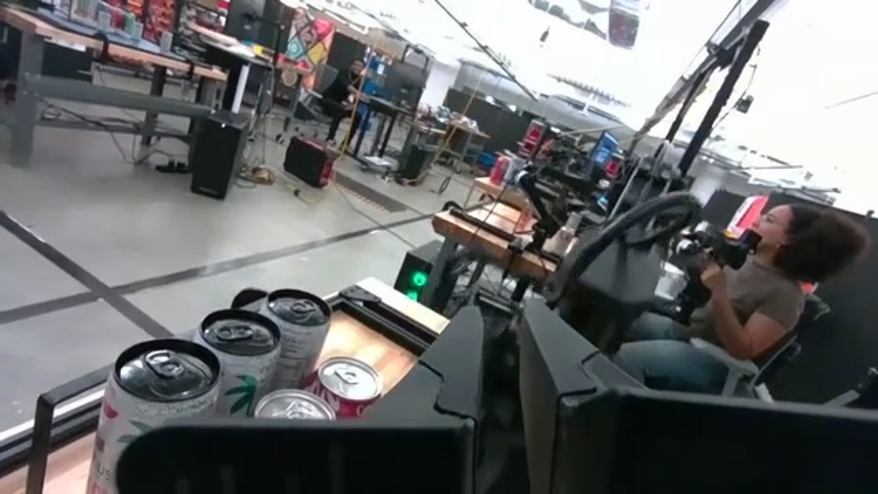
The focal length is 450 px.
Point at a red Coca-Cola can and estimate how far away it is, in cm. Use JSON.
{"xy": [343, 382], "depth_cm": 35.4}
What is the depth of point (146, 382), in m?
0.24
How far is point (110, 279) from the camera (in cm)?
207.2
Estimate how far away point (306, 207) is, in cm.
402.7
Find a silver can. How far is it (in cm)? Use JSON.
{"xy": [288, 404], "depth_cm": 30.7}
